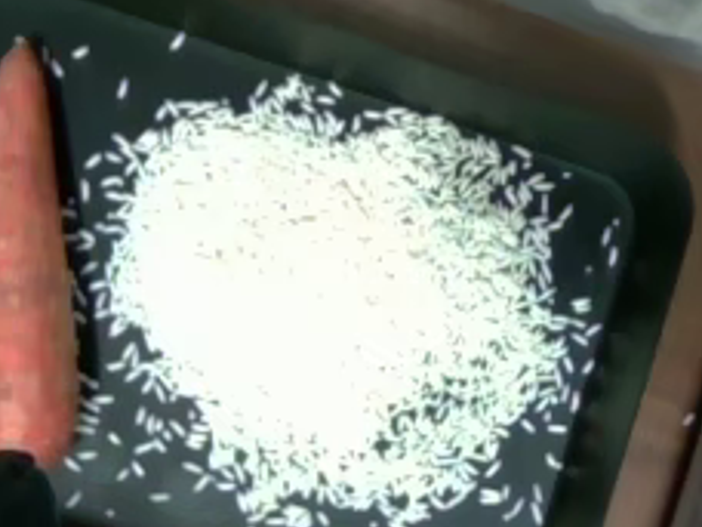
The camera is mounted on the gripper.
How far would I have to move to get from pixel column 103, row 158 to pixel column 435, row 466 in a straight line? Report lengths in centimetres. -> Approx. 14.9 cm
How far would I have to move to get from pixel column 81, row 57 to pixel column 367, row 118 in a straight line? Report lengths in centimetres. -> Approx. 9.8 cm
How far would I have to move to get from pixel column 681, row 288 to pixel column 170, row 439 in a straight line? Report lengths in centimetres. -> Approx. 17.5 cm
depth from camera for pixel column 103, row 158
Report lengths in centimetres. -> Approx. 34.6 cm
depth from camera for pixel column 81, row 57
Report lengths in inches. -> Approx. 13.7 in
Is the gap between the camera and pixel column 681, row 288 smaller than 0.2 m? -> Nope
